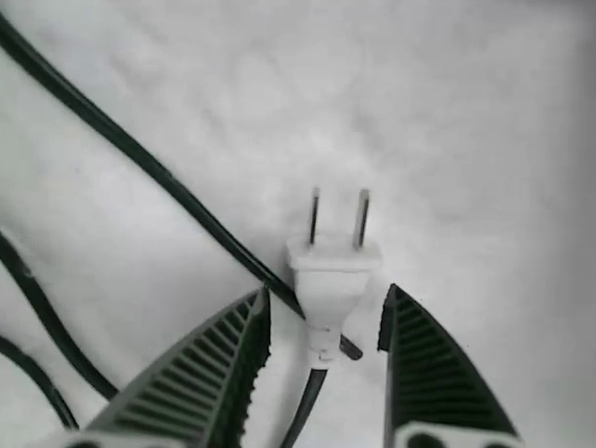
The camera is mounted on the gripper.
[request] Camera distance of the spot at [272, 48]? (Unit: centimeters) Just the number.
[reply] 9.3
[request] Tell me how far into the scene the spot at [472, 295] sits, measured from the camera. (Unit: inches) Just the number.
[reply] 5.1
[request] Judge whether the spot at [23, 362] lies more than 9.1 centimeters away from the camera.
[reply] yes
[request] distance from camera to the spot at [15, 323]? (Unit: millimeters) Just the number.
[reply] 127
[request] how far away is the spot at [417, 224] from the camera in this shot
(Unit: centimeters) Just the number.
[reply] 11.7
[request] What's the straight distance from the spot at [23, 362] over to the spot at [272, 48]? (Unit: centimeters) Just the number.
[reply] 11.8
